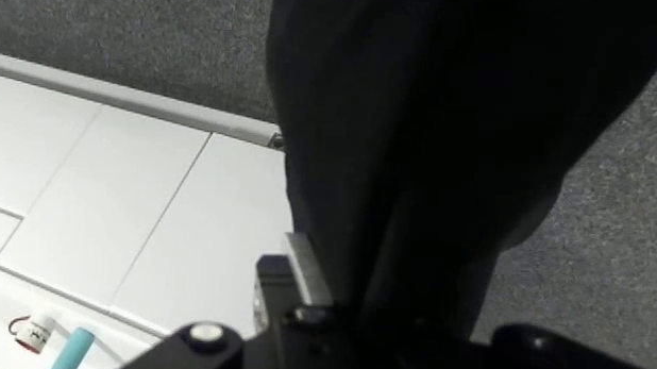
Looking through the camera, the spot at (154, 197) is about 228.1 cm away.
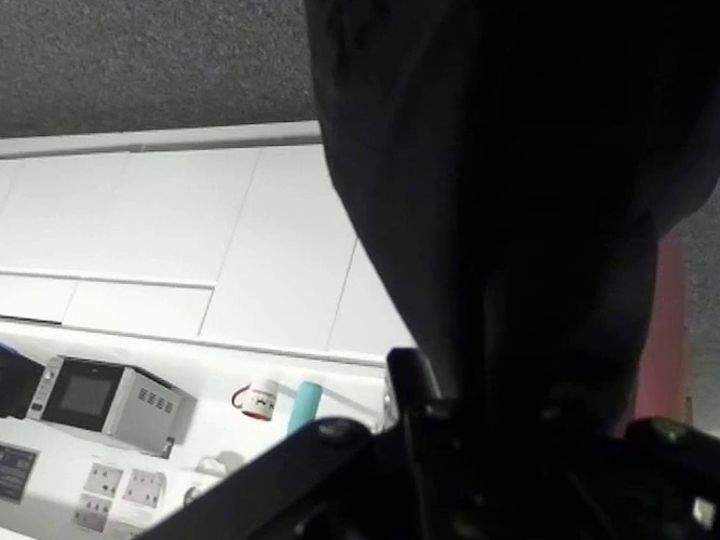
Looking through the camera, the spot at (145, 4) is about 217.3 cm away.
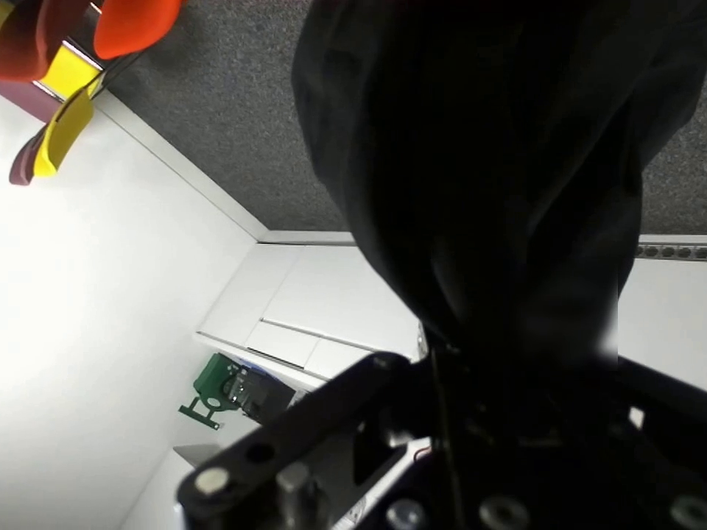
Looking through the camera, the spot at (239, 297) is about 317.7 cm away.
